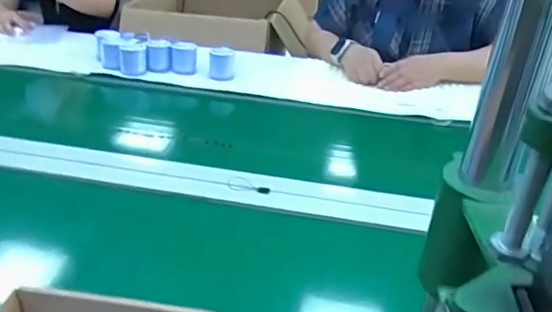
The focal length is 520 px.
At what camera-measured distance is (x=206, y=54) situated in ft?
3.785

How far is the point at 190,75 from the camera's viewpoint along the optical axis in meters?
1.128

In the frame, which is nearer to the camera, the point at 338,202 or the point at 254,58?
the point at 338,202

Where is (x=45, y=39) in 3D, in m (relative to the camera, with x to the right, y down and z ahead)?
(-0.580, -0.293, 1.311)

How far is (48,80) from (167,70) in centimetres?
44.9

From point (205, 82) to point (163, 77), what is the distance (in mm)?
100

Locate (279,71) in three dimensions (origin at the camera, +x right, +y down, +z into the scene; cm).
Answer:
(0.9, -19.2, 118.7)

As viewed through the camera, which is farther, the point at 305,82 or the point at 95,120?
the point at 95,120

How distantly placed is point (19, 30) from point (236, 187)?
862 millimetres

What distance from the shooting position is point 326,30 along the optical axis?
133.6 cm

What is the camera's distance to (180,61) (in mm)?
1163

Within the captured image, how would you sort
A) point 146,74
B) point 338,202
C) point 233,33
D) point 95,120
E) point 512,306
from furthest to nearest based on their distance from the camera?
1. point 95,120
2. point 233,33
3. point 146,74
4. point 338,202
5. point 512,306

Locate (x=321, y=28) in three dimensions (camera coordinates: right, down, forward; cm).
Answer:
(11.8, -32.8, 134.5)

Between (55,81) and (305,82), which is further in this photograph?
(55,81)

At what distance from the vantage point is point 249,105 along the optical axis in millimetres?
1187

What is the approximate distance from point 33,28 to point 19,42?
5.4 centimetres

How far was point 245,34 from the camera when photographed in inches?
51.64

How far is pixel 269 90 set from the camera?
3.754 ft

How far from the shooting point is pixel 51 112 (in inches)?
56.42

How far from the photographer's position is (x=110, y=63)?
1137 millimetres

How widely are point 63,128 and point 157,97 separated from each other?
1.443 ft

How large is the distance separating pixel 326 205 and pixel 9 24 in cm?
100.9

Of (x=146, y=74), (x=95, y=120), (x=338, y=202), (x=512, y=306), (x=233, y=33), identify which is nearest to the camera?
(x=512, y=306)
